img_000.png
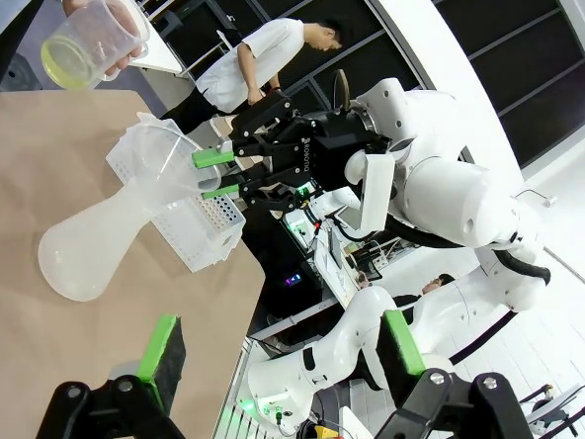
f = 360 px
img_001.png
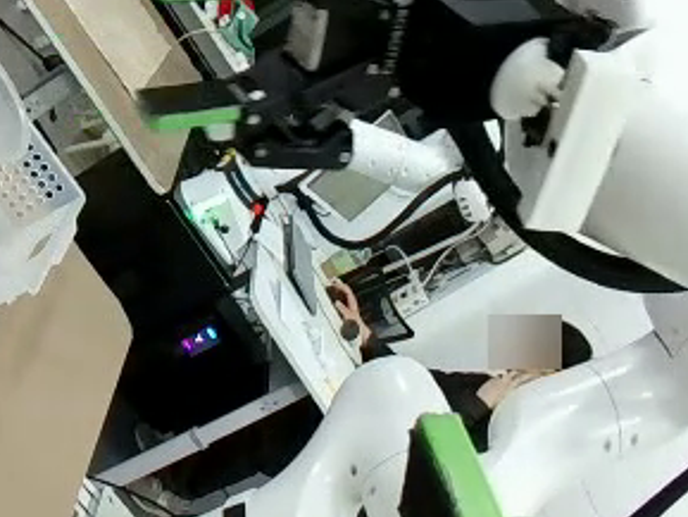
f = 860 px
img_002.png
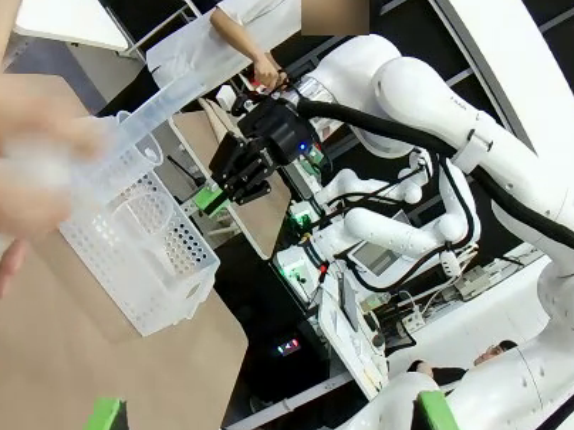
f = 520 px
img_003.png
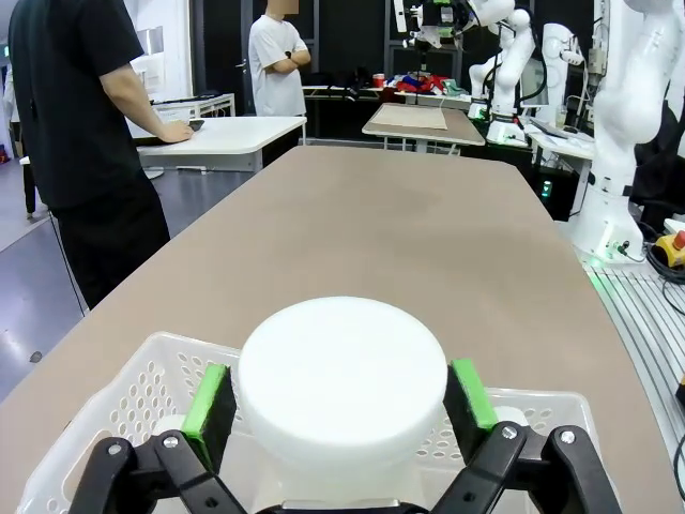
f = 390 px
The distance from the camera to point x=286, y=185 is 74 centimetres.
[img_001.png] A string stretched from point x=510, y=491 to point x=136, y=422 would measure 227 centimetres.
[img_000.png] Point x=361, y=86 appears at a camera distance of 422 centimetres.
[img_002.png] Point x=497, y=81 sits 396 centimetres from the camera.
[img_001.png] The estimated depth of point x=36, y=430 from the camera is 64 centimetres.
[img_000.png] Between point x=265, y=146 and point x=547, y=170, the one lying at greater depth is point x=547, y=170.
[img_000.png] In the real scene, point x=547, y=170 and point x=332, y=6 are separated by 349 centimetres, point to point.
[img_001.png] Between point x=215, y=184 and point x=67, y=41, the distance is 46 centimetres.
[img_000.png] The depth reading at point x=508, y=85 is 371 centimetres.
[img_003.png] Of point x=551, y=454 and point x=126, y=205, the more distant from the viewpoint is point x=126, y=205.
